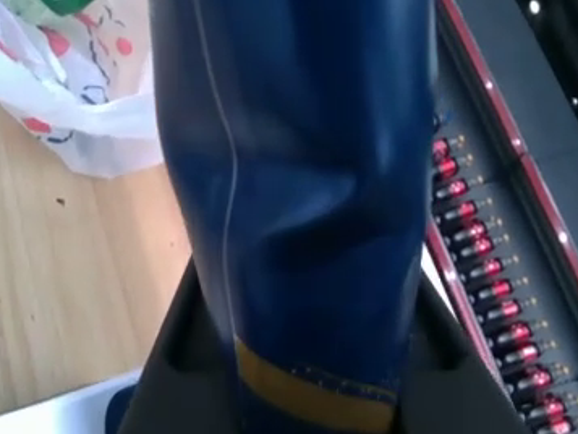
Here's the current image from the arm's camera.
**Question:** How far back from the lens is the point at (543, 423)? Give it in inches.
**Answer:** 70.0 inches

**Question:** Which object lies further away from the lens, the point at (18, 276) or the point at (501, 261)?
**Answer:** the point at (501, 261)

**Question:** How far into the scene is the point at (128, 178), counting from the camera? Give it in inches.
**Answer:** 16.3 inches

**Question:** What depth would a depth sensor at the camera report for the point at (151, 311)? Give it in inches.
**Answer:** 14.3 inches

**Question:** depth of the point at (535, 245)
Give it in inches.
**Answer:** 77.1 inches

